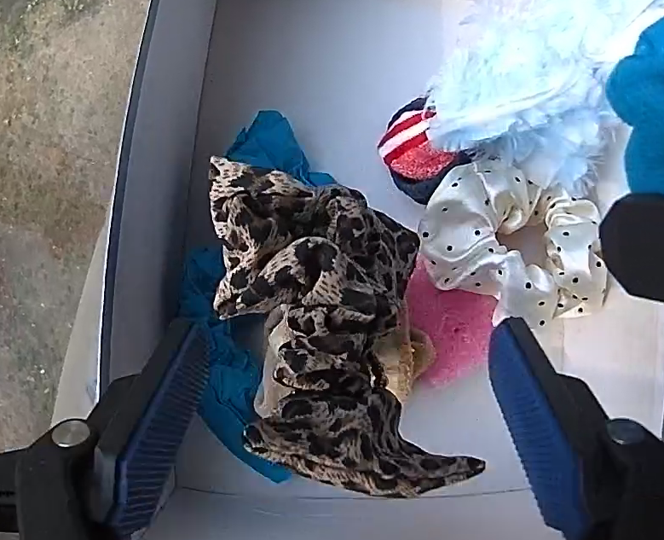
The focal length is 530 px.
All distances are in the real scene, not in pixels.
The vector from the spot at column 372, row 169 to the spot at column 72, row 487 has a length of 8.5 in.
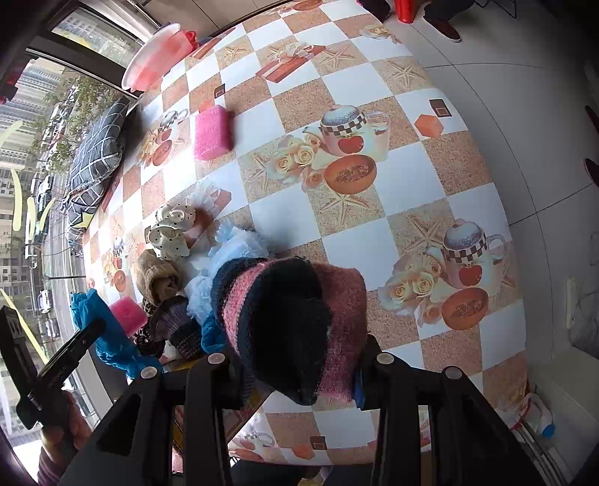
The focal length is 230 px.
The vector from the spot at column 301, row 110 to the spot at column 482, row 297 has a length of 10.9 in.
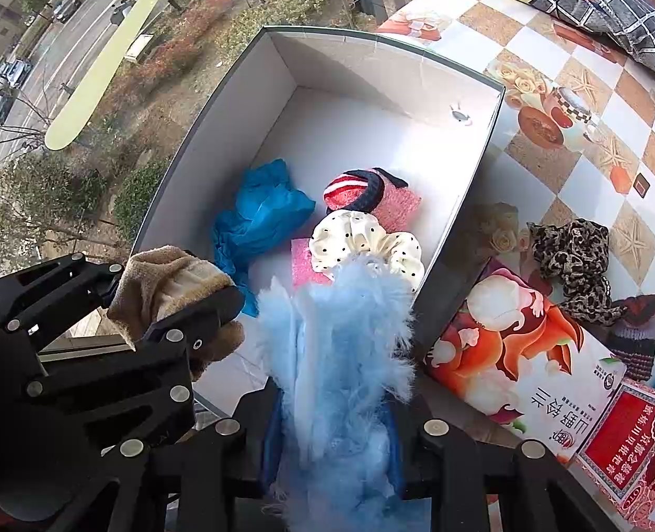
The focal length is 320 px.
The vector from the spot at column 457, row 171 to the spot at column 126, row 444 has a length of 11.4 in.
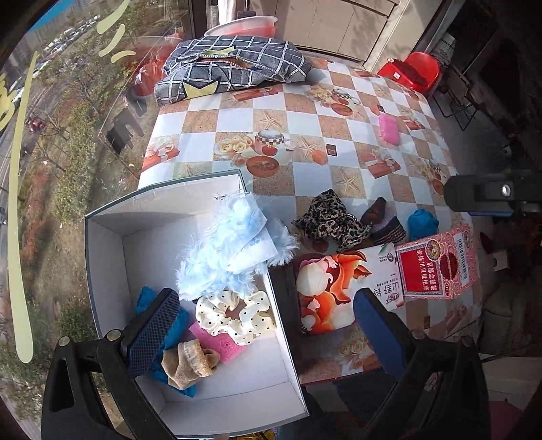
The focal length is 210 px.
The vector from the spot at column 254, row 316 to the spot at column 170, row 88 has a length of 16.3 in.
